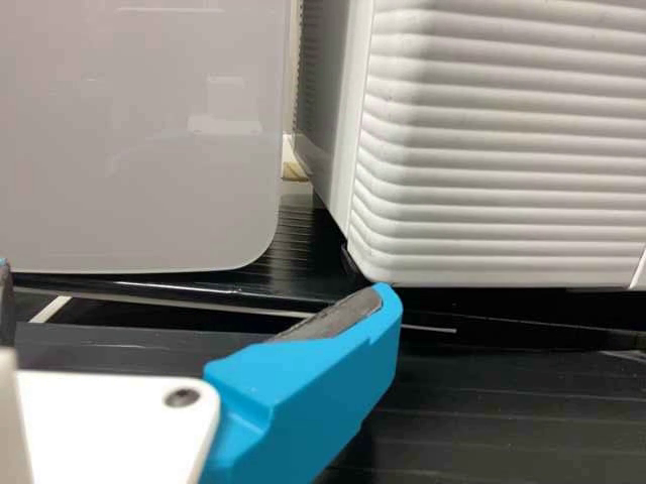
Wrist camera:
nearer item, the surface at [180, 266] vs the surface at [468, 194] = surface at [468, 194]
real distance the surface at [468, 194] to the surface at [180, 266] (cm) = 12.5
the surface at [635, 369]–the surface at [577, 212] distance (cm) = 7.9
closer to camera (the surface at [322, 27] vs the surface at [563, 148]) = surface at [563, 148]
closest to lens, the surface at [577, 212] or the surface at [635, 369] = surface at [577, 212]
